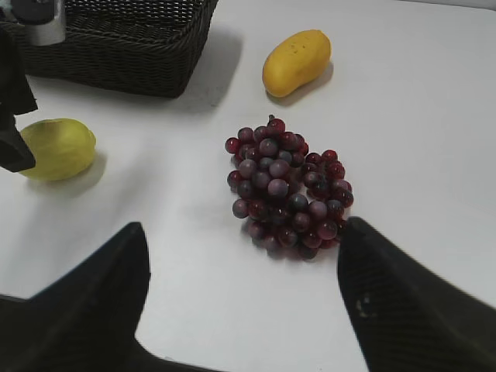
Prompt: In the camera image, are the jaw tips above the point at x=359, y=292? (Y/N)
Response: Y.

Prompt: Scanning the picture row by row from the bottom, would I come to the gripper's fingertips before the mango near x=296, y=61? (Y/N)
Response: Y.

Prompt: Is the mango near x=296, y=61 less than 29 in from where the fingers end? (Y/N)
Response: Y

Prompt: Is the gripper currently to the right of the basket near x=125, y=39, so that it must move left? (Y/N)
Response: Y

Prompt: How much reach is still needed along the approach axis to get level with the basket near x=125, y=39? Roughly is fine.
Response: 12 in more.

